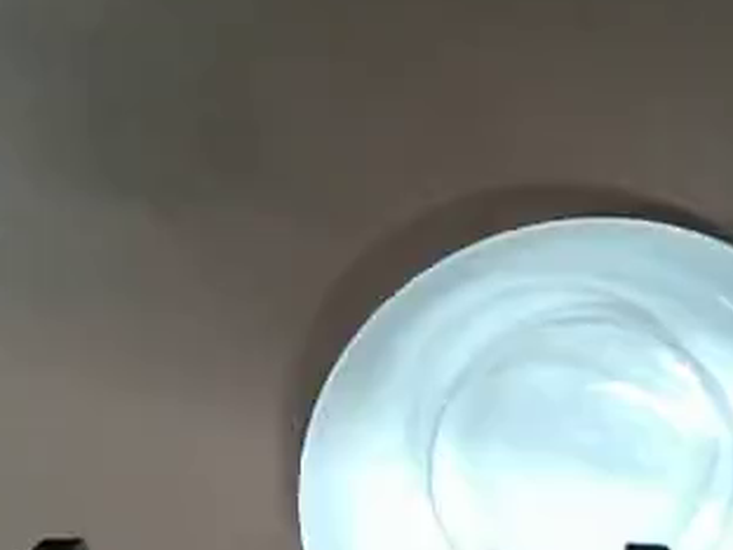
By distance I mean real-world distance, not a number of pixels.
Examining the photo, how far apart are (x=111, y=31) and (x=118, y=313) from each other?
0.303 ft

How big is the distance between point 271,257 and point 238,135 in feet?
0.135

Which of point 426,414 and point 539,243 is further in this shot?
point 426,414

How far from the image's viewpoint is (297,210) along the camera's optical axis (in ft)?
0.981

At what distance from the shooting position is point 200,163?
0.981ft

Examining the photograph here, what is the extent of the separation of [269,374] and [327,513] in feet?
0.164

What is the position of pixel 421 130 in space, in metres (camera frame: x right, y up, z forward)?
(0.018, 0.046, 0.291)

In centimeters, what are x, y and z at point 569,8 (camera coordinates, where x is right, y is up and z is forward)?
(6.3, 8.3, 27.9)

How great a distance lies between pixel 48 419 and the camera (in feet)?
1.051

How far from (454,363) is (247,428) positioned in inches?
2.97

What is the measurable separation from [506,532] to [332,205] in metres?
0.125

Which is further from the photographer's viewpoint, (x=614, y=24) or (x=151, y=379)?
(x=151, y=379)

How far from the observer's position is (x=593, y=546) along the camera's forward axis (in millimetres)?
306

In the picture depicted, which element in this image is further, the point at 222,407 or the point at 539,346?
the point at 222,407

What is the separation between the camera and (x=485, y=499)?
0.306 metres

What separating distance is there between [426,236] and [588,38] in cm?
8.0

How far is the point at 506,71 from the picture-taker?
285mm

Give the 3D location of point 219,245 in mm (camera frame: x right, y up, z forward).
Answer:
(-48, 10, 303)

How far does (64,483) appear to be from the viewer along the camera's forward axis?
0.324m

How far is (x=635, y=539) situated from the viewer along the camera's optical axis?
0.999 ft

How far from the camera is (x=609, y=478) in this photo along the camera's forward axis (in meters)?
0.302
